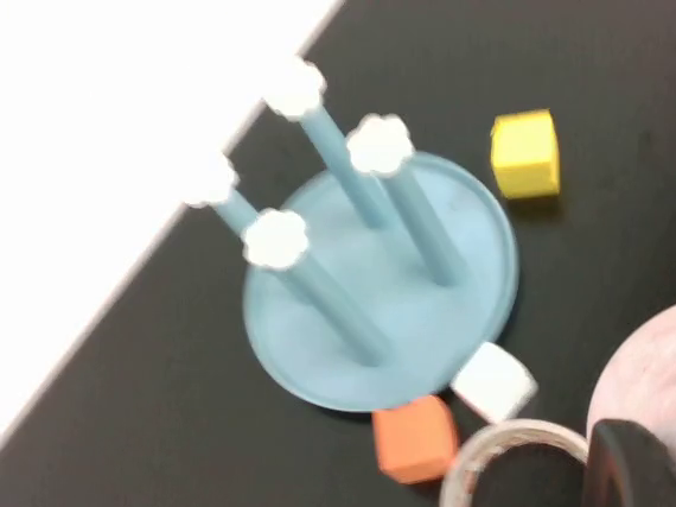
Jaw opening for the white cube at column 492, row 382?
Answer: 1.5 inches
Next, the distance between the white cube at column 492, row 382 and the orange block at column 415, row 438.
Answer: 2.1 inches
